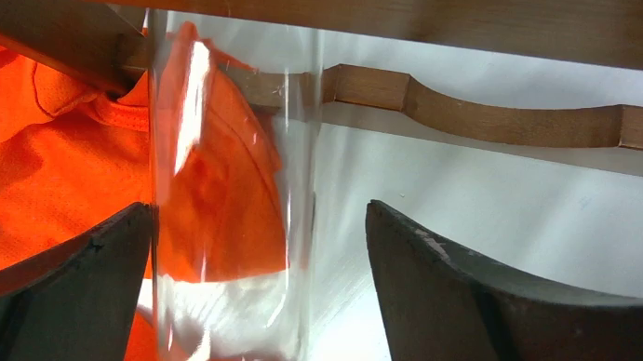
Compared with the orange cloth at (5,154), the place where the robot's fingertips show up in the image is lower.
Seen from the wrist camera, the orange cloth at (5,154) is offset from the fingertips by 11.6 centimeters to the left.
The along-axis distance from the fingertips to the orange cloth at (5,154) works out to 3.9 centimeters.
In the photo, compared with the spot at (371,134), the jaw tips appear lower.
